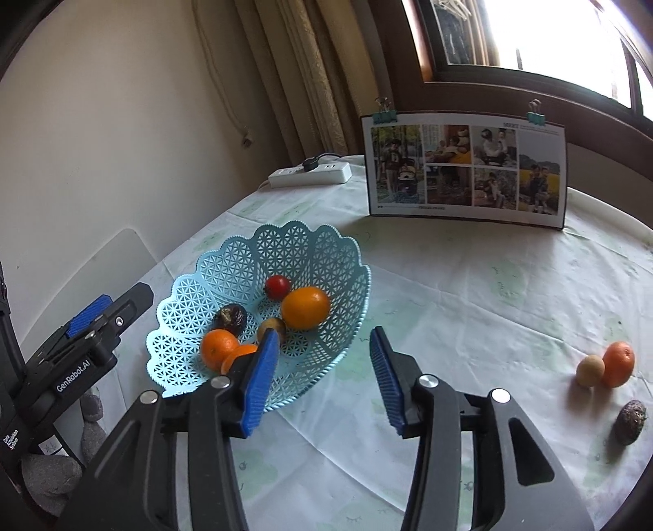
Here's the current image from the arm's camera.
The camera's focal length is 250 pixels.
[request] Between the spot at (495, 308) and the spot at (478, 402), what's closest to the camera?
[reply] The spot at (478, 402).
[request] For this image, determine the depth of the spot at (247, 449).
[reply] About 15.0 cm.
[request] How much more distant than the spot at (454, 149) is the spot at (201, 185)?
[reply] About 44.2 cm.
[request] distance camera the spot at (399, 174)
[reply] About 30.4 cm.
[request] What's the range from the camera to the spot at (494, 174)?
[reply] About 24.5 cm.
